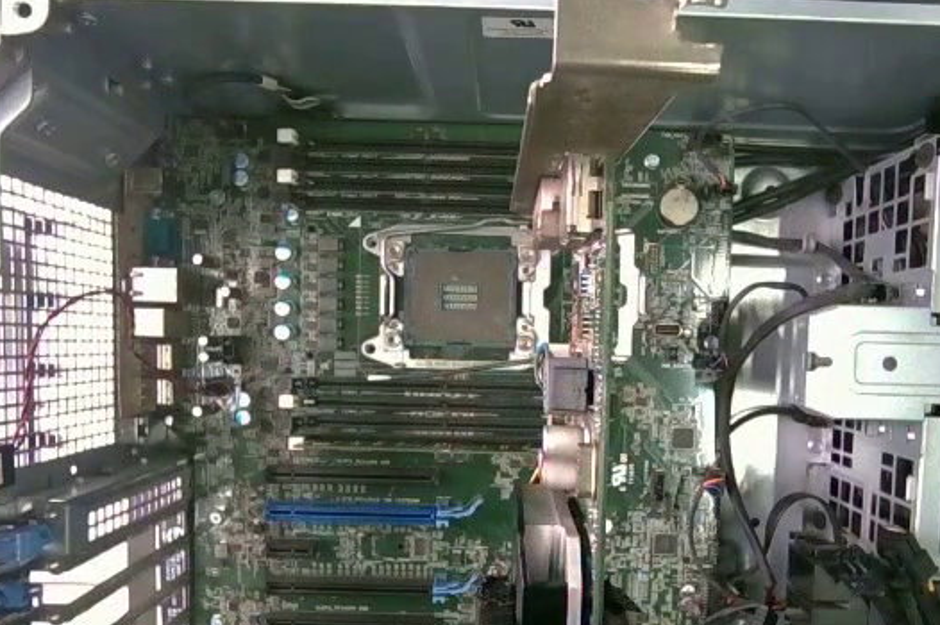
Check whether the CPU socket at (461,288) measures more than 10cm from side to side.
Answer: No
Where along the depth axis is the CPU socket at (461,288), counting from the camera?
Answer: 37.1cm
